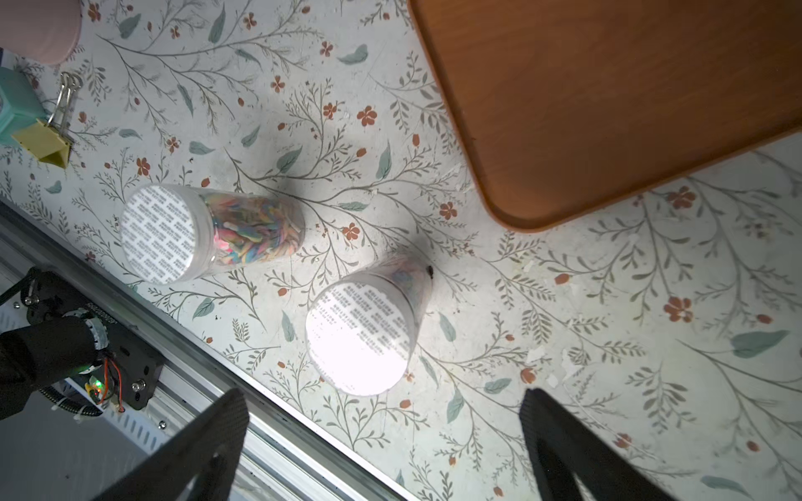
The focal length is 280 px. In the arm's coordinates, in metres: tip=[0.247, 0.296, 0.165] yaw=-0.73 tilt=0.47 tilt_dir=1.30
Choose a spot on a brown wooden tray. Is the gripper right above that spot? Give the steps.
Brown wooden tray: at (608, 87)
Spot straight below the gripper: (406, 362)
Offset right in the image ≈ 0.127 m
Offset up in the image ≈ 0.154 m
Image right, in the arm's axes = (cos(yaw), sin(yaw)) = (cos(-0.73), sin(-0.73)) = (0.745, -0.667)
Image up, in the arm's axes = (-sin(yaw), cos(yaw)) = (0.667, 0.745)
Move = offset right · image right + offset up · image up = 0.127 · (0.745, -0.667) + 0.154 · (0.667, 0.745) = (0.197, 0.030) m
Target = tip + move = (0.247, 0.296) + (0.197, 0.030) = (0.444, 0.326) m
Length of the move = √(0.197² + 0.030²) = 0.199 m
Lined up (within 0.02 m)? 0.199 ≥ 0.02, so no
